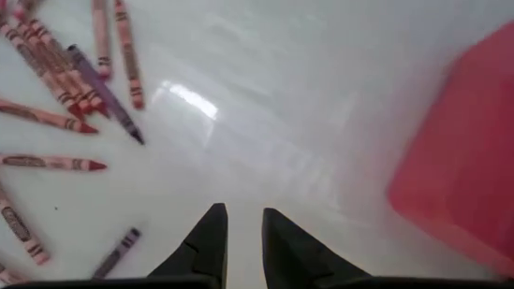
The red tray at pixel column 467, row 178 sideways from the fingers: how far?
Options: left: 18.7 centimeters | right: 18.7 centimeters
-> right: 18.7 centimeters
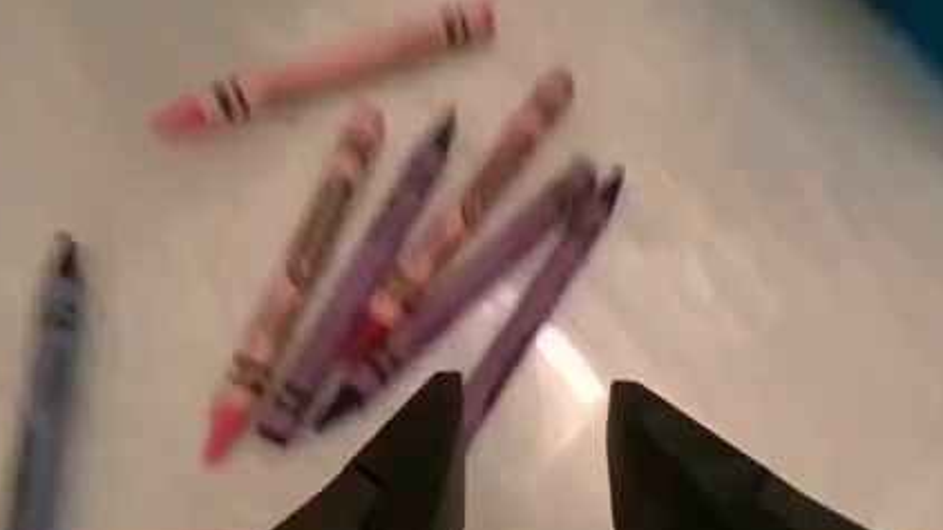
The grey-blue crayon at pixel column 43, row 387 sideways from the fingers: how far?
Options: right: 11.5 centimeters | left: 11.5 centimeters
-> left: 11.5 centimeters
